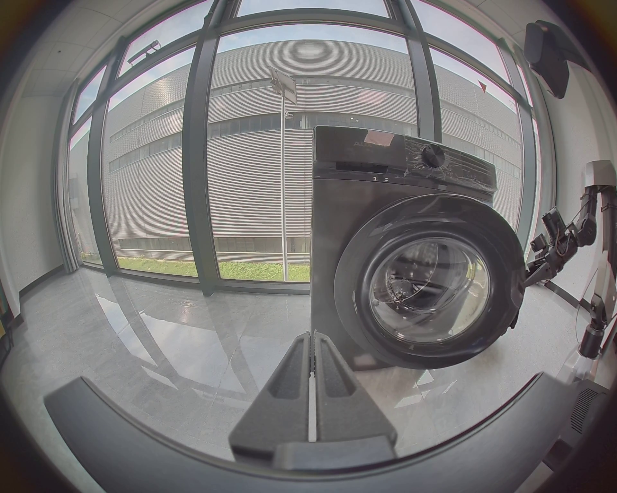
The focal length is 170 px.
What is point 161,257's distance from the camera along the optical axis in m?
1.143

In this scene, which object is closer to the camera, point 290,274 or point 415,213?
point 415,213

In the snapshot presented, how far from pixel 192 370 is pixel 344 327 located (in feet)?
2.226

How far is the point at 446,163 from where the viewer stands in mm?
315

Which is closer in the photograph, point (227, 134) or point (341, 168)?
point (341, 168)

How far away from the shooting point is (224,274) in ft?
3.861

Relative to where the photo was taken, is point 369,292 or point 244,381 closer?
point 369,292

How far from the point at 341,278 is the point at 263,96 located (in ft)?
3.706

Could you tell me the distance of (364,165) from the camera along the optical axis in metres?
0.329

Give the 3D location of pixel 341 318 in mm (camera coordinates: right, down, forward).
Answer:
(91, 195, 429)

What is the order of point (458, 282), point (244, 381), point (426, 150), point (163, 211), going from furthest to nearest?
1. point (163, 211)
2. point (244, 381)
3. point (458, 282)
4. point (426, 150)

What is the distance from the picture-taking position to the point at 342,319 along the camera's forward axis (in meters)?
0.430

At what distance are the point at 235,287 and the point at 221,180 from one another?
73.9 cm

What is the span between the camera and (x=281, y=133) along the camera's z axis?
2.855ft

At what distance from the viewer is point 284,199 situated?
1.000m

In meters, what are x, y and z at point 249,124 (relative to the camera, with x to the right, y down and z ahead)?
(-0.354, -0.752, 0.851)

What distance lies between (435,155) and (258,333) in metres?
0.990

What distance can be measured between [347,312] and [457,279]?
39.4 cm

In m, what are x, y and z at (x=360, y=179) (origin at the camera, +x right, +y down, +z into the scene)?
(0.115, -0.148, 0.344)

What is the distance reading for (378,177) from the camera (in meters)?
0.339

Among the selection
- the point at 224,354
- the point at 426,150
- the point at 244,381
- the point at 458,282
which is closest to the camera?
the point at 426,150

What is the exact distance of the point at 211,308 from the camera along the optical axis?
3.067 ft

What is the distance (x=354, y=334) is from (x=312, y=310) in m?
0.146
